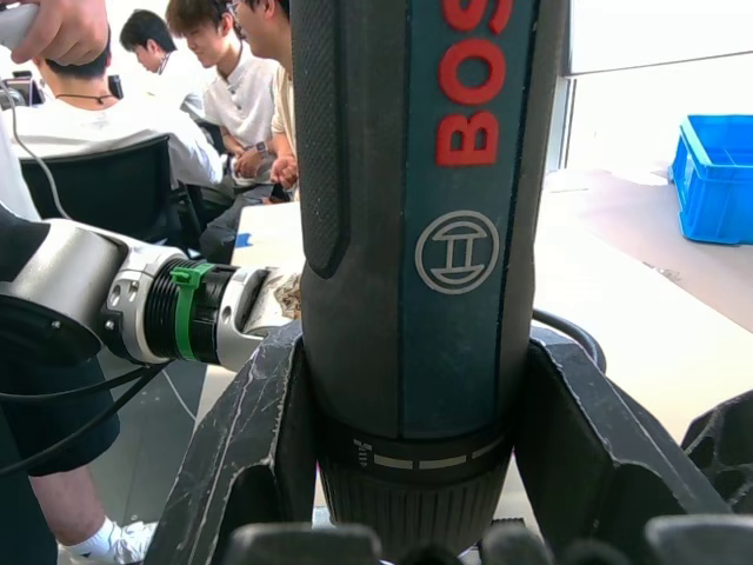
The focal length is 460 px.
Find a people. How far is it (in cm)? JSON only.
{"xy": [239, 102], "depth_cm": 144.1}
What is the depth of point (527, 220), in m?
0.06
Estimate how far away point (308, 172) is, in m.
0.06
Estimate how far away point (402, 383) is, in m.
0.07
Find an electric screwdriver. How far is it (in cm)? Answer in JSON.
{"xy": [425, 97], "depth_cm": 5.4}
